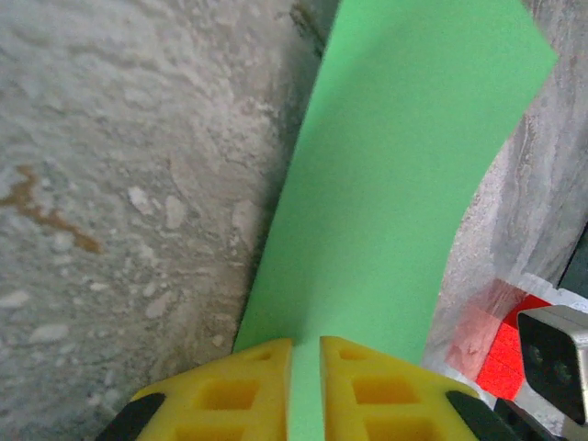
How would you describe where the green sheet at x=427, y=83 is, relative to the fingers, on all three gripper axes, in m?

Head 0.029 meters right, 0.065 meters up and 0.021 meters forward.

